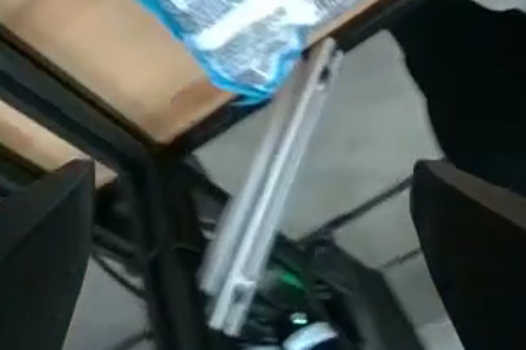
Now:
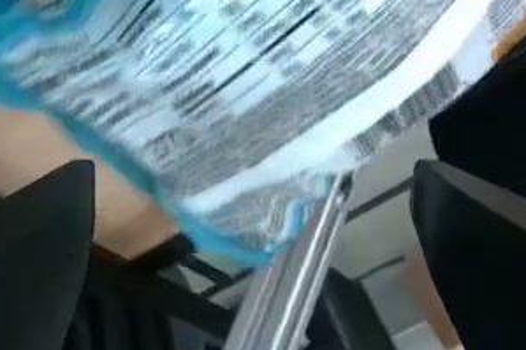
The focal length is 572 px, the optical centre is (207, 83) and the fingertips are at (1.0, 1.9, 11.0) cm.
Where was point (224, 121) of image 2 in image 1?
out of view
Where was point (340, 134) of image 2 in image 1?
out of view
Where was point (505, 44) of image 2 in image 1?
out of view
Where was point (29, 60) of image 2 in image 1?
out of view
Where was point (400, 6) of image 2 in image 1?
out of view
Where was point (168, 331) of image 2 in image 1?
[193, 205]
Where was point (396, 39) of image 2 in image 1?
out of view
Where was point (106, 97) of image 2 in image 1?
out of view
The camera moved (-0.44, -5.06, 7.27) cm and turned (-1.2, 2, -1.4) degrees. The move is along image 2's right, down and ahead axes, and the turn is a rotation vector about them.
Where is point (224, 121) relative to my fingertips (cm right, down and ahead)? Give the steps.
Same point in image 1: out of view, so can't triangulate
Estimated depth ≈ 12.1 cm
Right of the camera = (x - centre x) · depth / focal length = (224 - 207) · 12.1 / 572 = 0.4 cm
Down from the camera = (y - centre y) · depth / focal length = (121 - 83) · 12.1 / 572 = 0.8 cm
Offset = (right, down, depth) - fingertips = (0.4, 0.8, 12.1) - (1.0, 1.9, 11.0) = (-0.6, -1.1, 1.1) cm
Between the fingers? maybe
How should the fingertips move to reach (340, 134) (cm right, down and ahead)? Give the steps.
Same point in image 1: out of view, so can't triangulate
Estimated depth ≈ 12.8 cm
Right of the camera = (x - centre x) · depth / focal length = (340 - 207) · 12.8 / 572 = 3.0 cm
Down from the camera = (y - centre y) · depth / focal length = (134 - 83) · 12.8 / 572 = 1.1 cm
Offset = (right, down, depth) - fingertips = (3.0, 1.1, 12.8) - (1.0, 1.9, 11.0) = (2.0, -0.8, 1.8) cm
Between the fingers? no
